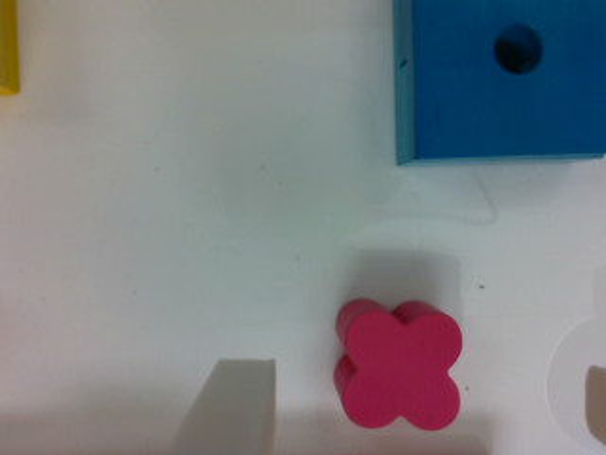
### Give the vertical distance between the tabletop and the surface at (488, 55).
2.9 centimetres

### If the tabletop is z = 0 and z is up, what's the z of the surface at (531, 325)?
0.0 centimetres

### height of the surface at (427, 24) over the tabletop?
2.9 centimetres

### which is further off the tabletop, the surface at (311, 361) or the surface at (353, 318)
The surface at (353, 318)

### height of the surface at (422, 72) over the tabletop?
2.9 centimetres

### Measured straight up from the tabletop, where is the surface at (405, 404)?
2.4 centimetres

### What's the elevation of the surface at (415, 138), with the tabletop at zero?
2.9 centimetres

